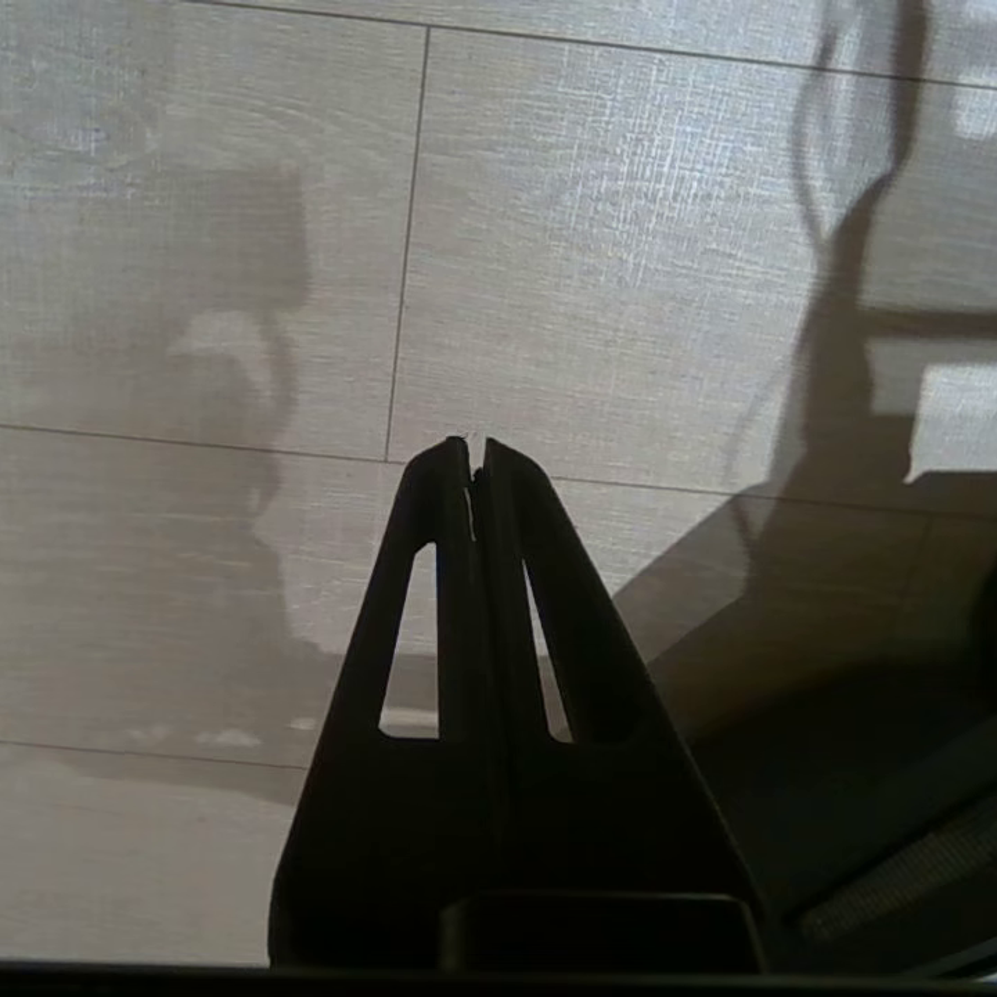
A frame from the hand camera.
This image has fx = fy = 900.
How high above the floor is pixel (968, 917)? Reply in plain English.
Pixel (968, 917) is 22.1 centimetres above the floor.
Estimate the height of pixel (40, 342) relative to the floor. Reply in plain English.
Measured up from the floor, pixel (40, 342) is at 0.0 centimetres.
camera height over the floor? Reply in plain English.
The lens's height over the floor is 42.0 centimetres.
